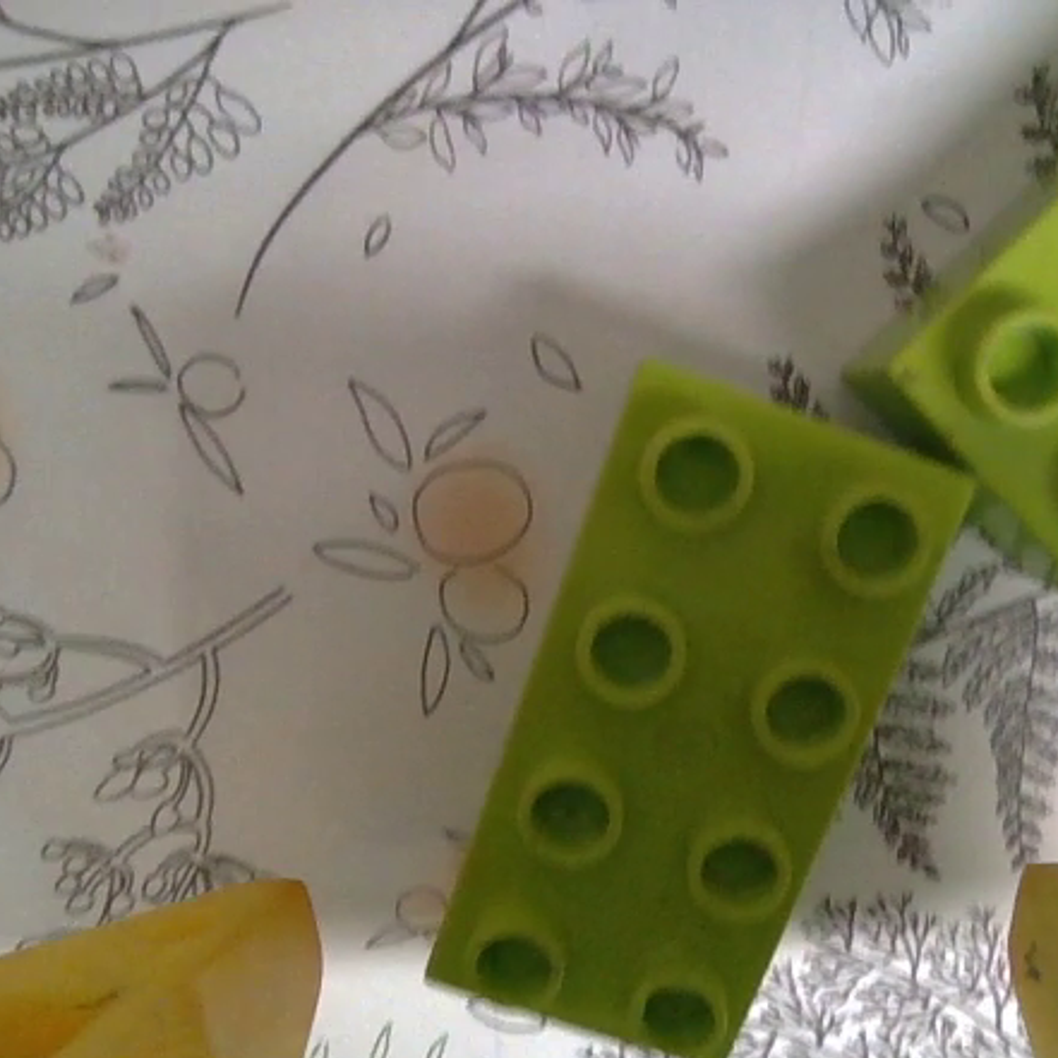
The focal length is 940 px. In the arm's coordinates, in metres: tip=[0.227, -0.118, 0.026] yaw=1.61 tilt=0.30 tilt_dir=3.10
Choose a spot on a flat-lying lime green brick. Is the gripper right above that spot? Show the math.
Flat-lying lime green brick: at (699, 816)
Spot straight below the gripper: (664, 919)
Offset right in the picture: about 0.004 m
Offset up in the picture: about 0.013 m
Picture right, in the arm's axes = (cos(yaw), sin(yaw)) = (cos(1.61), sin(1.61)) = (-0.039, 0.999)
Picture up, in the arm's axes = (-sin(yaw), cos(yaw)) = (-0.999, -0.039)
Move = offset right * picture right + offset up * picture up = 0.004 * (-0.039, 0.999) + 0.013 * (-0.999, -0.039) = (-0.013, 0.003) m
Goal = tip + move = (0.227, -0.118) + (-0.013, 0.003) = (0.214, -0.115) m
Distance to move = sqrt((-0.013)^2 + 0.003^2) = 0.013 m
Lined up (within 0.02 m)? 0.013 < 0.02, so yes
